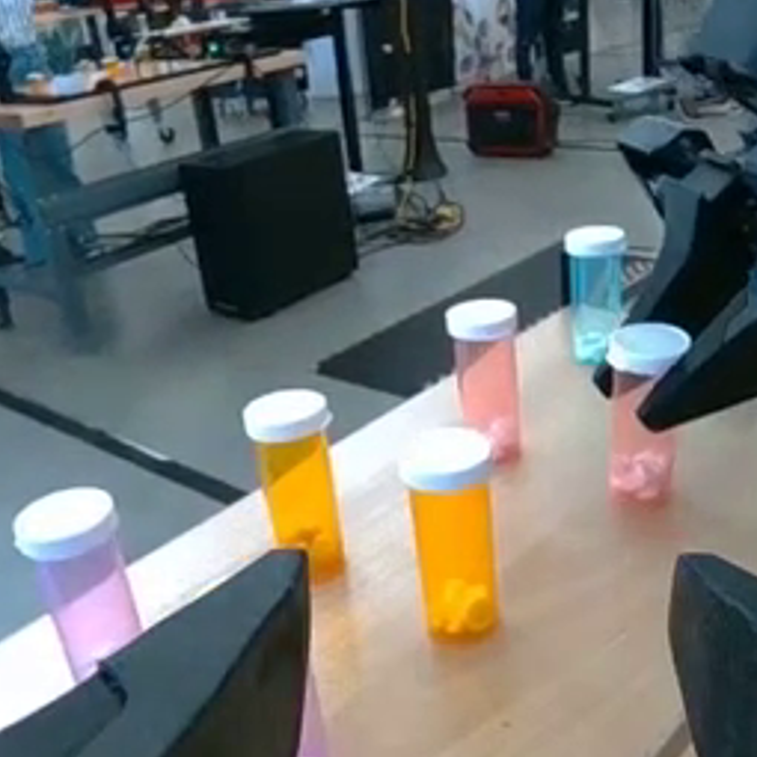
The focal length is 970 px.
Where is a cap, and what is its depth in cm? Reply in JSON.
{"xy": [286, 414], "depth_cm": 30.1}
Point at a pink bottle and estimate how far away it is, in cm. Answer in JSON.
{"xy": [69, 523], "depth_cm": 25.5}
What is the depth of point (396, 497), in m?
0.367
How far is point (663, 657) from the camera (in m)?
0.273
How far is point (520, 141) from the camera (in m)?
5.152
